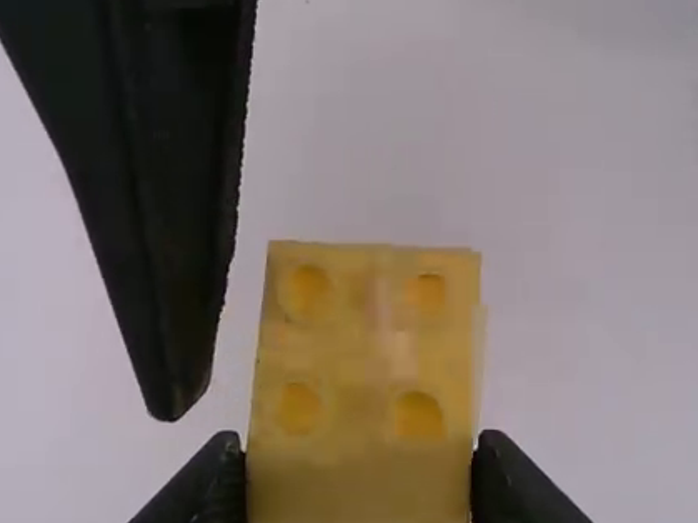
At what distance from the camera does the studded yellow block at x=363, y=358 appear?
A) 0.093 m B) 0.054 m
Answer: A
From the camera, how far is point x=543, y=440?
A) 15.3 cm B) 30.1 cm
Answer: B
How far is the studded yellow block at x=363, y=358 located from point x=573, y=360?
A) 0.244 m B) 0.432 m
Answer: A
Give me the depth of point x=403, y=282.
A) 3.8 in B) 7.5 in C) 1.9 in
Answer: A
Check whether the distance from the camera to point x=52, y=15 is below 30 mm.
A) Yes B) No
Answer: B
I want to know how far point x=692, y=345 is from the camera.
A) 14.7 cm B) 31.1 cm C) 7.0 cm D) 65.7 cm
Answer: B
